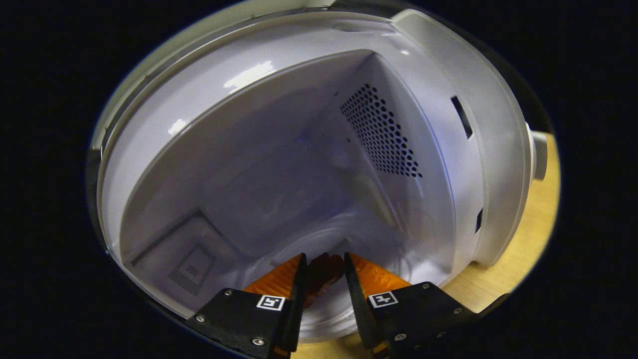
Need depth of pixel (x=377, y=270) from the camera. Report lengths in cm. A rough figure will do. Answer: 9 cm or so.
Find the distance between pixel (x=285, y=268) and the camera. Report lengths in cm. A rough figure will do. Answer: Around 10 cm.
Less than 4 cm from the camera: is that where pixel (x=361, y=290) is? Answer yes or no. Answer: no
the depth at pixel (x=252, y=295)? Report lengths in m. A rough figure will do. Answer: I'd estimate 0.06 m.
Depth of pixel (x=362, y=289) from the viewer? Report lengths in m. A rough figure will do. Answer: The depth is 0.07 m.
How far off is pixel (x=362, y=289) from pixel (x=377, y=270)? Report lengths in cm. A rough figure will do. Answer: I get 3 cm.
